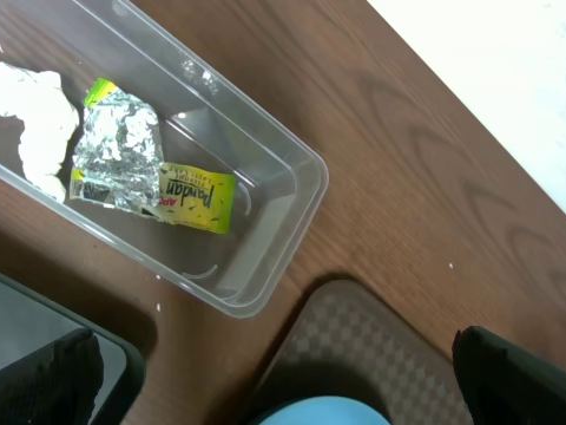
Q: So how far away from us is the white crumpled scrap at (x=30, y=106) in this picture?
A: 10.7 inches
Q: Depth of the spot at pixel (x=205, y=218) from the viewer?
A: 12.9 inches
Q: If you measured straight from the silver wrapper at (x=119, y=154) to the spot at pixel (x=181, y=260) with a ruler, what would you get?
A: 3.9 inches
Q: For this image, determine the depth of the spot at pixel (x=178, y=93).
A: 11.9 inches
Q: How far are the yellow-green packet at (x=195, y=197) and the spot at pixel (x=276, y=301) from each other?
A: 4.8 inches
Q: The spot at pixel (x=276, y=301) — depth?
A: 14.2 inches
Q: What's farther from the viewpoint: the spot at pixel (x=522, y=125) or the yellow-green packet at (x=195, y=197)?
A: The spot at pixel (x=522, y=125)
